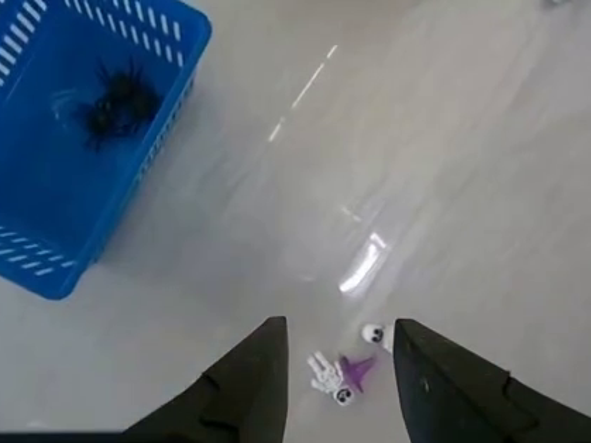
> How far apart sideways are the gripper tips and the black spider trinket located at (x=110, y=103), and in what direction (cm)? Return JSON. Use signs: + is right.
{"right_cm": -12.0}
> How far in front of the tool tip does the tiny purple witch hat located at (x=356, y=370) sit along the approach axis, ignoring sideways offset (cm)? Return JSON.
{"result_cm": 14.1}
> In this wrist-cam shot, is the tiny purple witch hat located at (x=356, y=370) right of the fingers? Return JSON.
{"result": true}
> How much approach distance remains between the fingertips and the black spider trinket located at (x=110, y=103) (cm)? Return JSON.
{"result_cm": 17.9}
